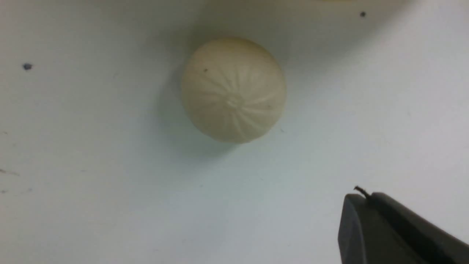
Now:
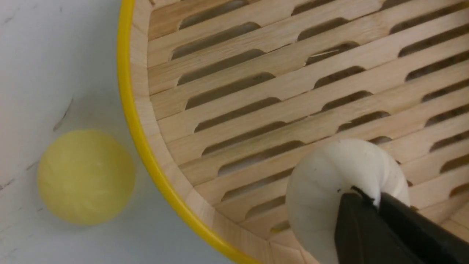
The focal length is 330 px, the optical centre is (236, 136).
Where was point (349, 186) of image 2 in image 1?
moved
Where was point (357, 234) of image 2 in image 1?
on the gripper
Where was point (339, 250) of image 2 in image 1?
on the gripper
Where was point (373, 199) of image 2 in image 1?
on the gripper
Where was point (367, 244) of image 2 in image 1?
on the gripper
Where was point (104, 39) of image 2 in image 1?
out of view
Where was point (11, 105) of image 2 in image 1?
out of view
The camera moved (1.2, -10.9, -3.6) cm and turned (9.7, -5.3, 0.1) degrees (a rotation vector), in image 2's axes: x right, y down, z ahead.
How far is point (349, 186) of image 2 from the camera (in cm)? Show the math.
Match in image 1: it moved, so can't triangulate
Depth ~ 11.5 cm
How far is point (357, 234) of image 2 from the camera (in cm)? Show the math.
Match in image 1: it moves with the camera, so can't triangulate
Depth ~ 9.3 cm
